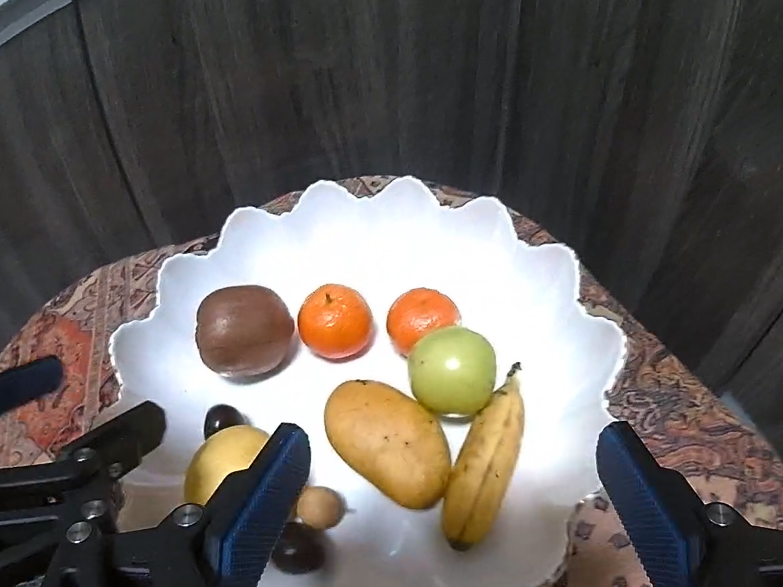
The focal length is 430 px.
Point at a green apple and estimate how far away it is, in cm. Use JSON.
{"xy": [452, 368], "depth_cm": 20.9}
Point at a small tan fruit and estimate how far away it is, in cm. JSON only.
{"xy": [319, 506], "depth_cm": 18.7}
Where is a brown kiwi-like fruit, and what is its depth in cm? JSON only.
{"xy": [244, 329], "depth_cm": 22.4}
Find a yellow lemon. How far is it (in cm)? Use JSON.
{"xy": [222, 459], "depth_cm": 16.5}
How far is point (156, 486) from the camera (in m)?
0.167
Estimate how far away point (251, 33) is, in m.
0.298
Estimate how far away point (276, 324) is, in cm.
23.8
